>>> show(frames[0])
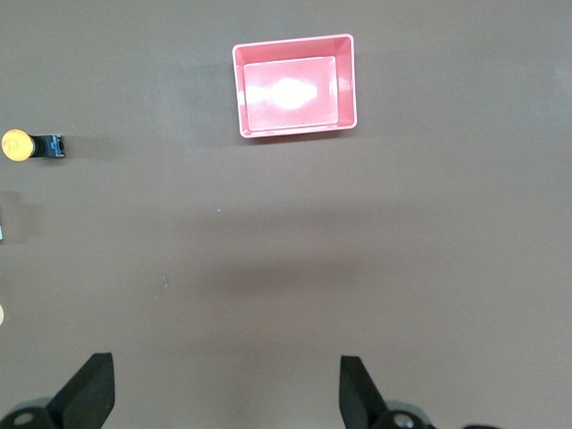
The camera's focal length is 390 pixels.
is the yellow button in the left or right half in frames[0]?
left
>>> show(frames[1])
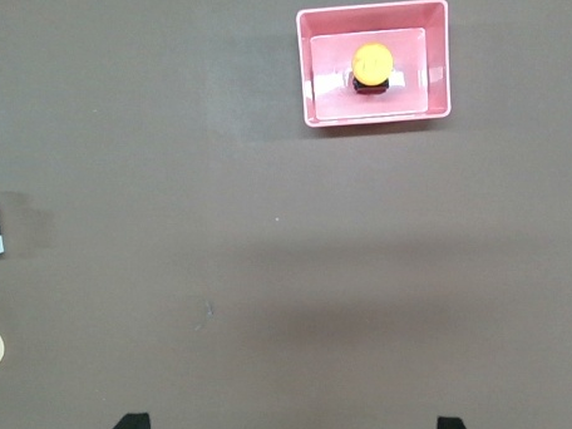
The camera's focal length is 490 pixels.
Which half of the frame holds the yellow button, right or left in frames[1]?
right
